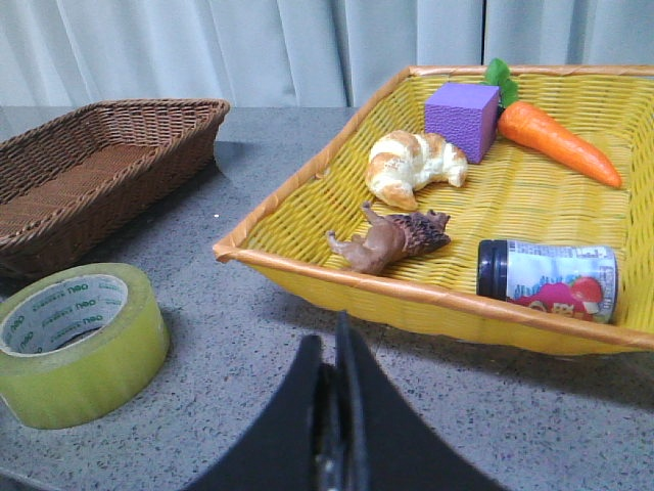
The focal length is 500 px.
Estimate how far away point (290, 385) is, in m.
0.089
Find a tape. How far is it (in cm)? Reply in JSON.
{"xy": [97, 368], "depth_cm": 30.2}
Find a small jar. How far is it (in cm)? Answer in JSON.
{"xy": [546, 278], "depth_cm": 30.6}
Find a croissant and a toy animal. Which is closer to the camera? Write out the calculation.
Croissant: pixel (409, 163), depth ≈ 46.7 cm
Toy animal: pixel (394, 236), depth ≈ 38.0 cm
Comparison: 38.0 < 46.7
Closer: toy animal
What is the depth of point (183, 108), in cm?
64.7
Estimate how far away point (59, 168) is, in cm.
64.6
